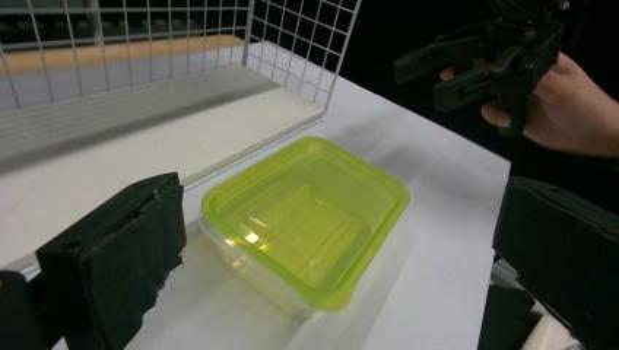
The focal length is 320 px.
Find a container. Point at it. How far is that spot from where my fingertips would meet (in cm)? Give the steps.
Where the fingertips would meet: pixel (336, 196), depth ≈ 11.4 cm
Container: pixel (300, 218), depth ≈ 28.2 cm
Forward = object depth - fingertip depth = 28.2 - 11.4 = 16.8 cm
Right of the fingertips ≈ -1.8 cm
Down from the fingertips ≈ 3.0 cm
Total distance = √(forward² + right² + down²) = √(16.8² + (-1.8)² + 3.0²) = 17.2 cm
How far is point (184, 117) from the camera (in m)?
0.33
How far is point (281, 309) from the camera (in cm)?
21.1
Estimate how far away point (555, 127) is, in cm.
30.8
